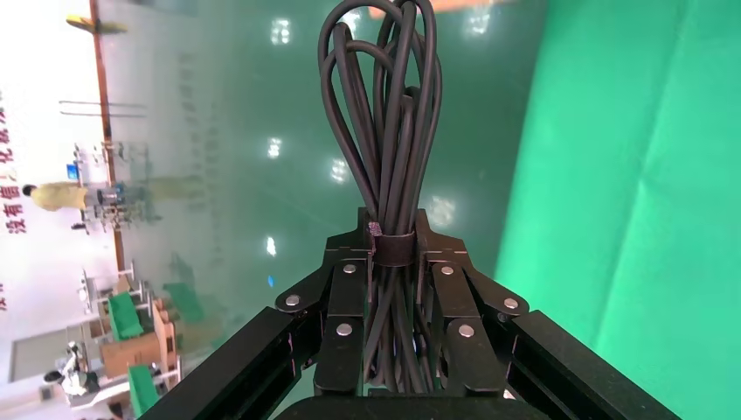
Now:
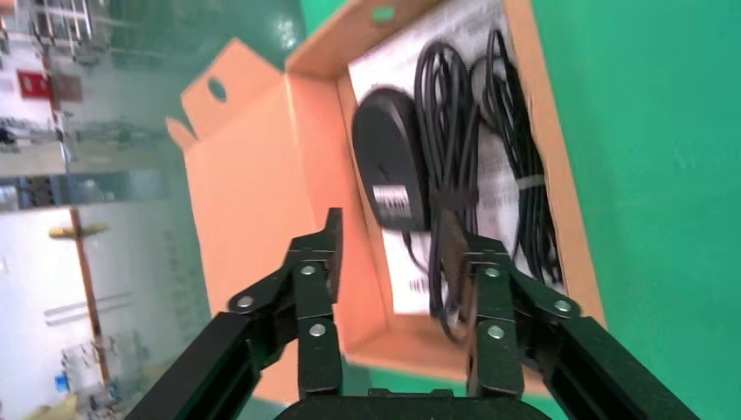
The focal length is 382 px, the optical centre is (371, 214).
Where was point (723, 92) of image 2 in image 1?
out of view
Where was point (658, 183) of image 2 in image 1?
out of view
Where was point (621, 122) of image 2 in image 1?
out of view
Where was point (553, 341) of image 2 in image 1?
on the gripper
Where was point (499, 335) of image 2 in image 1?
on the gripper
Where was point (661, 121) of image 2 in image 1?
out of view
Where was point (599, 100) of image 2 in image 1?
out of view
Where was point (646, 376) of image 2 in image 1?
on the gripper
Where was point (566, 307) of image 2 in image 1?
on the gripper
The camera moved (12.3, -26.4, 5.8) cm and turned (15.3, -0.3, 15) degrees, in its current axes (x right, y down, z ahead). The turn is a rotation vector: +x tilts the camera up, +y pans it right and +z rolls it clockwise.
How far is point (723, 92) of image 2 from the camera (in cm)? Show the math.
Match in image 1: out of view, so can't triangulate
Depth ≈ 15.0 cm
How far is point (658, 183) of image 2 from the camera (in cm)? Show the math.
Match in image 1: out of view, so can't triangulate
Depth ≈ 16.7 cm
